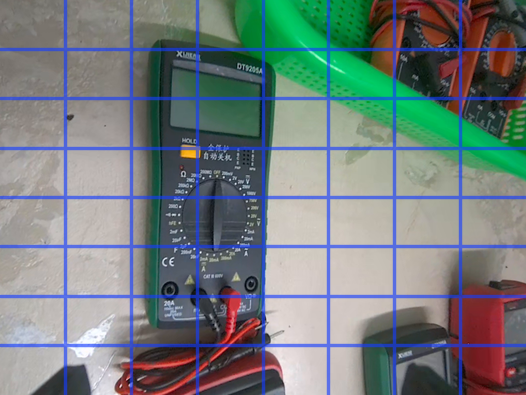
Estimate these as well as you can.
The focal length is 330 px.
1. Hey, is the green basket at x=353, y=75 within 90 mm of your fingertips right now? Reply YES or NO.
NO.
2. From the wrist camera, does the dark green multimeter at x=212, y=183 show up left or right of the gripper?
left
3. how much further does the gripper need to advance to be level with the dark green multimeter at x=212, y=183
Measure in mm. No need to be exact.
128
